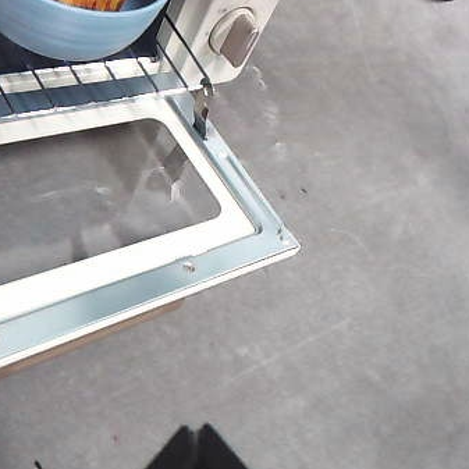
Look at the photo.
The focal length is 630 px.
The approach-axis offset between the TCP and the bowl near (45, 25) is 0.26 m.
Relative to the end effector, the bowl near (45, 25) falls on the left.
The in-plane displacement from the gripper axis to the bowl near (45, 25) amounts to 0.08 m left and 0.08 m up.
